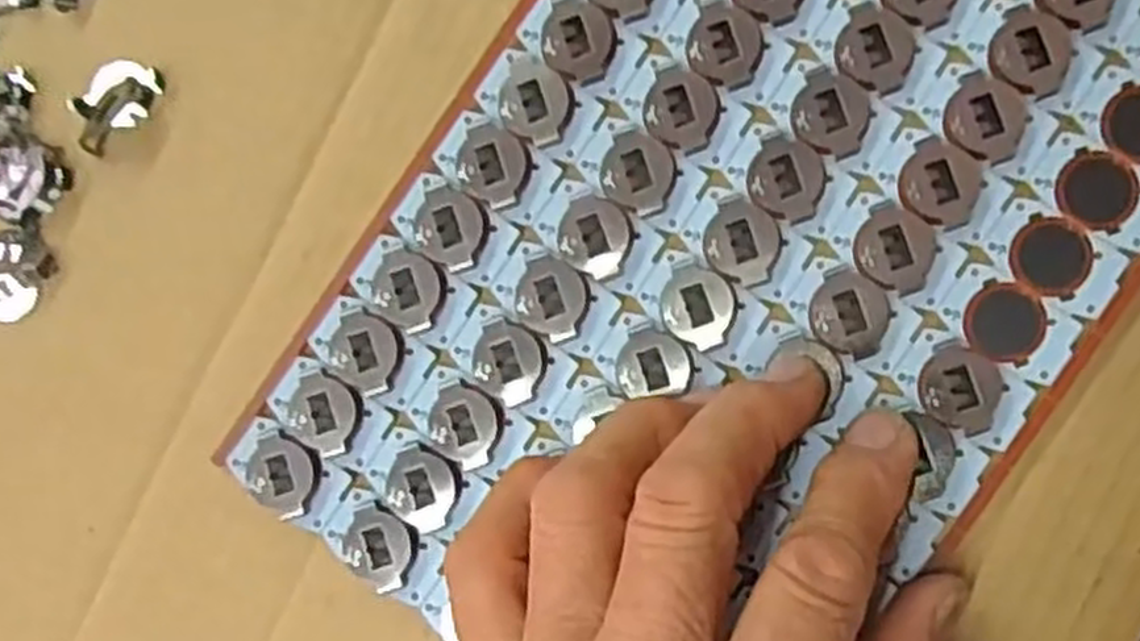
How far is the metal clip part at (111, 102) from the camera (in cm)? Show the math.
Edges: (151, 66), (80, 148)
Physical span: about 2.7 cm
Span in pixels = sqrt((151 - 80)^2 + (148 - 66)^2) = 108 px
Focal length: about 1050 px
Depth = focal length * physical span / span in pixels = 1050 * 2.7 / 108 = 26.2 cm
